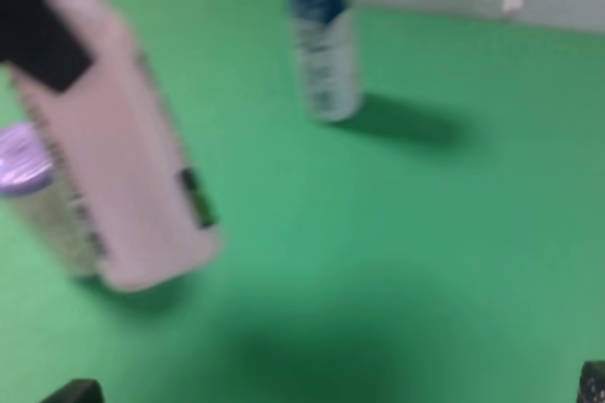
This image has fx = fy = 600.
**Question:** Which side edge of the image is the bottle at x=121, y=170 close to, right or left?
**Answer:** Left

**Question:** Is it false that the bottle at x=121, y=170 sits right of the photo's centre?
**Answer:** Yes

